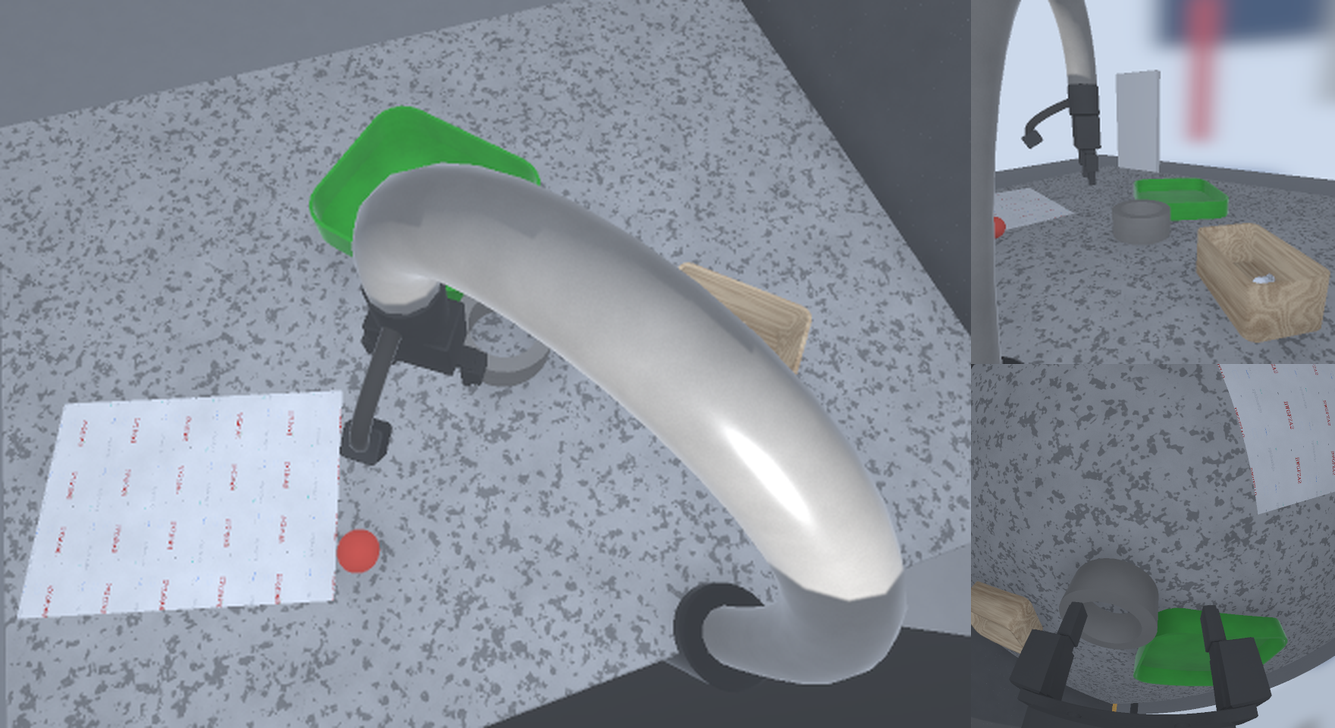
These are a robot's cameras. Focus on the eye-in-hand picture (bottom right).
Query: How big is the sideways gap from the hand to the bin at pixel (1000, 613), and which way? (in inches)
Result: 8.8 in left or so.
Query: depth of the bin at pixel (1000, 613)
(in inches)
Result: I'd estimate 8.2 in.
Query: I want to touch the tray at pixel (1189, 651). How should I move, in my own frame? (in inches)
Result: Approximately 2.5 in right, 8.8 in down and 3.8 in forward.
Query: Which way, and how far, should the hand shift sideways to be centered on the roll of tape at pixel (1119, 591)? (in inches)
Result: I'd say 1.0 in left.
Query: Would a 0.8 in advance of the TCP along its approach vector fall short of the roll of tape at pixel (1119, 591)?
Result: Yes.
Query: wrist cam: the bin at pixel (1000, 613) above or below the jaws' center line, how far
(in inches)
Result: You need 4.4 in down.
